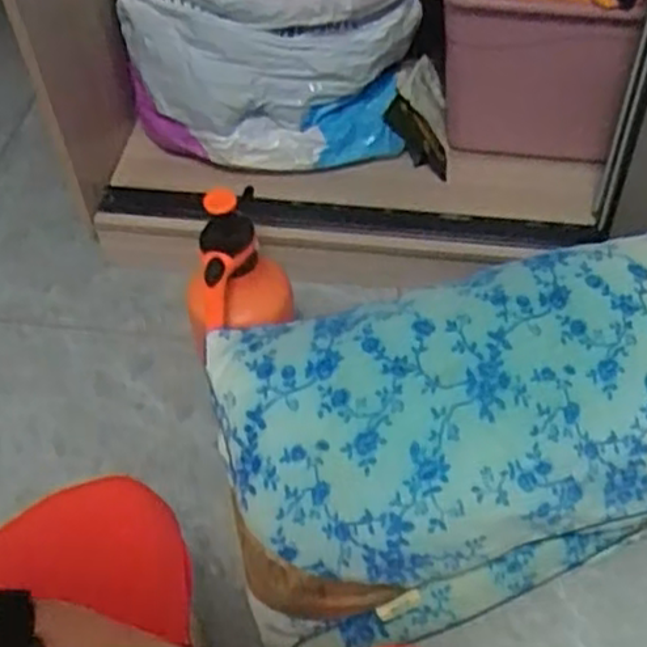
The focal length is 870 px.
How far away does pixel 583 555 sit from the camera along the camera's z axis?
3.730ft

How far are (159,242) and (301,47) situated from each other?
1.326 ft

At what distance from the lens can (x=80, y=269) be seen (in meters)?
1.636

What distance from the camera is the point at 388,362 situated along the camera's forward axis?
3.494ft

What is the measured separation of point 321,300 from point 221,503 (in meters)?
0.412

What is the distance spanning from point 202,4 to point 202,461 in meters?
0.749

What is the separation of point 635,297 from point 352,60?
24.26 inches

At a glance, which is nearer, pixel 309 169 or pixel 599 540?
pixel 599 540

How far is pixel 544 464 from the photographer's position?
1015mm

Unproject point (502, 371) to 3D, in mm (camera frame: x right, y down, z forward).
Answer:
(216, 58, 1052)

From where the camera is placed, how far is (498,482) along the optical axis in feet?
3.305

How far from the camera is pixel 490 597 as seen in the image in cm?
112.0

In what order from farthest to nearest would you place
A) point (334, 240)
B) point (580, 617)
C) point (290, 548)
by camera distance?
1. point (334, 240)
2. point (580, 617)
3. point (290, 548)

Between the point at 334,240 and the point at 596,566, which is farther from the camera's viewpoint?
the point at 334,240

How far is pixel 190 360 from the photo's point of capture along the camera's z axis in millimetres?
1486

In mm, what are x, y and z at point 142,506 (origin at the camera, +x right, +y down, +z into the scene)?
(-145, 146, 715)

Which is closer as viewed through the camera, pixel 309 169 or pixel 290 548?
pixel 290 548

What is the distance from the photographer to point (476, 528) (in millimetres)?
1012

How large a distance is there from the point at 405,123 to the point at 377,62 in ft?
0.420

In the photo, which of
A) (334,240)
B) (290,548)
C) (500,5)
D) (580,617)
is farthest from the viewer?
(334,240)

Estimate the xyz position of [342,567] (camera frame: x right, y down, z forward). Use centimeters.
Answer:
(2.2, 27.7, 100.5)

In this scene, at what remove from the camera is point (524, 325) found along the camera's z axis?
1086mm

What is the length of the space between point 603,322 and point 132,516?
0.641 metres
